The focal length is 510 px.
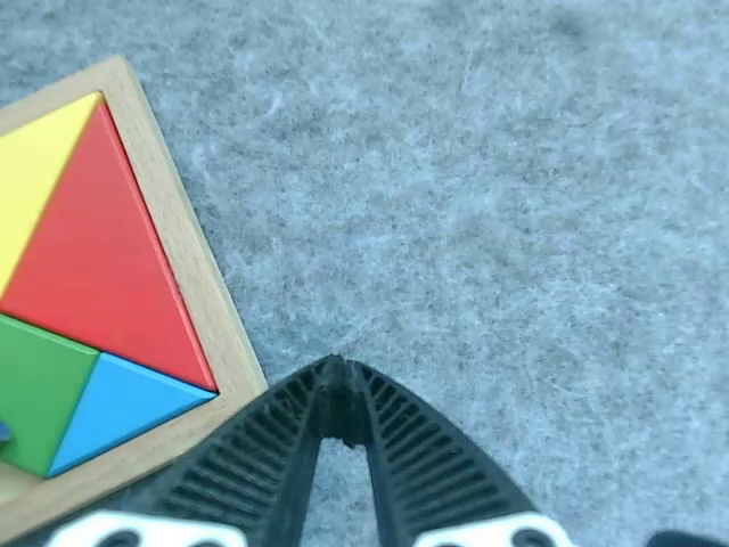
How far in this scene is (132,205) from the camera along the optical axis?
14.3cm

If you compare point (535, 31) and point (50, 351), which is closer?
point (50, 351)

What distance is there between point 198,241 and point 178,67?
62mm

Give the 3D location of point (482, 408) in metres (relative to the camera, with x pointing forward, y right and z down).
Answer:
(0.134, 0.027, 0.035)

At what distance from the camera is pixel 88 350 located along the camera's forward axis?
0.13 meters

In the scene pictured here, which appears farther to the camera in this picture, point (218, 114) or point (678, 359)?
point (218, 114)

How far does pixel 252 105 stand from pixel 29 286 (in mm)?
81

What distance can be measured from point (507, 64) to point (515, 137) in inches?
0.94

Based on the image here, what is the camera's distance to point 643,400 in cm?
13.1

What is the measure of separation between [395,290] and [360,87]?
0.210 feet

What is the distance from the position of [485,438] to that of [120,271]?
0.11 metres

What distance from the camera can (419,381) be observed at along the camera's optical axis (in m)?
0.14

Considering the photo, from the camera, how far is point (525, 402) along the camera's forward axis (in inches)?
5.26

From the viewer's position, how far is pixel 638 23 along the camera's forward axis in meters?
0.15

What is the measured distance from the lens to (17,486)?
128mm

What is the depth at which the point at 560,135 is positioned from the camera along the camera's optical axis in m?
0.15

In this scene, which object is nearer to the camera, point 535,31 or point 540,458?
point 540,458

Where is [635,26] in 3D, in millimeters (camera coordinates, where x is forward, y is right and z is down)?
(155, 77, -74)

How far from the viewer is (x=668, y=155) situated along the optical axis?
0.14 m

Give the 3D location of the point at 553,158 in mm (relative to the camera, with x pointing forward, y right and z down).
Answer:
(148, 50, -33)

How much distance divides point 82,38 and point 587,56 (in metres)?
0.16
